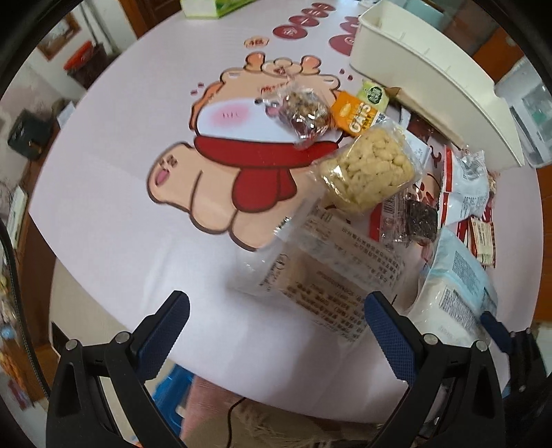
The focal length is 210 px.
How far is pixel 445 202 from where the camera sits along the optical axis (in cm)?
18.0

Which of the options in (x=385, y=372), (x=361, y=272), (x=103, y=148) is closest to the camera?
(x=361, y=272)

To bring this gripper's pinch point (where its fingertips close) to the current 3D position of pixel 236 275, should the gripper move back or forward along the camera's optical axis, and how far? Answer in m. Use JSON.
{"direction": "forward", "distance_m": 0.047}

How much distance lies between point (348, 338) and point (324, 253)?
0.065 metres

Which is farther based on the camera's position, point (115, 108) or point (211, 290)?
point (115, 108)

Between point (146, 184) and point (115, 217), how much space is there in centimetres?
5.2

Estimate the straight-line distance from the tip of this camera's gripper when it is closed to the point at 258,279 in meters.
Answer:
0.022

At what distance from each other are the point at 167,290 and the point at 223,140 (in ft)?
0.510

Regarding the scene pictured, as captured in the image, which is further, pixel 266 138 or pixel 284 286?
pixel 266 138

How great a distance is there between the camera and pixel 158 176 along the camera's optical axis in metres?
0.188

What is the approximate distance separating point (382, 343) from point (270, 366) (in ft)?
0.406

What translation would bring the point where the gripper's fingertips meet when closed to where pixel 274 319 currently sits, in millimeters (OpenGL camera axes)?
(1, -40, -43)

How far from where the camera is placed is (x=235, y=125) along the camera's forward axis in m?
0.196

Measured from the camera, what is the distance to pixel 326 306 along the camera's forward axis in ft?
0.438

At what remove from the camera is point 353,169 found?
6.24 inches

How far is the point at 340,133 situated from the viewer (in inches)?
7.79

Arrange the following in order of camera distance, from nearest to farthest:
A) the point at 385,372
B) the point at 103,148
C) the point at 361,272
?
1. the point at 361,272
2. the point at 385,372
3. the point at 103,148

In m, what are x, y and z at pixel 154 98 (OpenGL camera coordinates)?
(-0.157, 0.177, -0.202)

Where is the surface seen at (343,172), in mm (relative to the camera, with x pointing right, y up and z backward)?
(56, 49, -159)

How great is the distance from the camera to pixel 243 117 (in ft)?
0.648

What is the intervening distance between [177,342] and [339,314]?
0.149m

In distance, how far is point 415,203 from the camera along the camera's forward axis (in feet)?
0.581

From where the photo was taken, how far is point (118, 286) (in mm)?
172

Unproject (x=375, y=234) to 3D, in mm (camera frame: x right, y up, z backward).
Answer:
(94, -1, -182)

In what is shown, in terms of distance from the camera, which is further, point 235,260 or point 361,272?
point 235,260

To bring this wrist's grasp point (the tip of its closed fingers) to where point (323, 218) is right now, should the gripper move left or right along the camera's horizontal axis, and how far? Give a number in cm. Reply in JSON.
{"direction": "right", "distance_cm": 3.4}

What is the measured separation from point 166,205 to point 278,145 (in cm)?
12.3
